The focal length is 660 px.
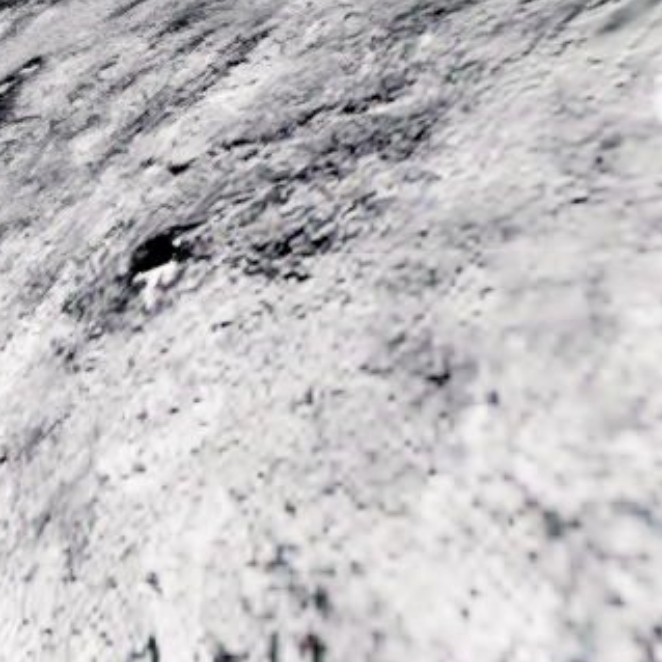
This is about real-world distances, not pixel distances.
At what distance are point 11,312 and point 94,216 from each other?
0.48m

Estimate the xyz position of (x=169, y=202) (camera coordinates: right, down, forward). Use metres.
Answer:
(-0.57, -0.46, 2.25)

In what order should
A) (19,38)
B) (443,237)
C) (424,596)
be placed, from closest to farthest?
(424,596), (443,237), (19,38)

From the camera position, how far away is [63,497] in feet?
6.22

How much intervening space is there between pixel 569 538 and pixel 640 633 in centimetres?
16

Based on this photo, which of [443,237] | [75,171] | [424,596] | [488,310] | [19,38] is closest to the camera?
[424,596]

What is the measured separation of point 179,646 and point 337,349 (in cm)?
72

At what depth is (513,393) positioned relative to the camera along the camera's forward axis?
4.61ft

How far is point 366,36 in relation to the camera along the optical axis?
2195 mm

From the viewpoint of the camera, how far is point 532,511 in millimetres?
1323

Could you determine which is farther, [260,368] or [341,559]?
[260,368]

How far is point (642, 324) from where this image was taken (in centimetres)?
135

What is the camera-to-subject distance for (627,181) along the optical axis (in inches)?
57.4

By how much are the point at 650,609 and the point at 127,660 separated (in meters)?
1.07

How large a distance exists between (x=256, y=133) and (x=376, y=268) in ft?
2.76

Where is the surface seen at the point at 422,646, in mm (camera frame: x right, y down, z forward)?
(146, 538, 1315)

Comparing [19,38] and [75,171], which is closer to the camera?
[75,171]

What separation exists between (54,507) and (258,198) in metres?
1.07

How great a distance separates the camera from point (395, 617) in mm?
1351

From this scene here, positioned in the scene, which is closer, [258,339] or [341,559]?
[341,559]

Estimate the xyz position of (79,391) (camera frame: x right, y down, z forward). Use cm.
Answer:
(-78, 18, 202)

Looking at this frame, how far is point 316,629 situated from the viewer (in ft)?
4.59

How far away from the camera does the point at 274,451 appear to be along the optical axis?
159 cm
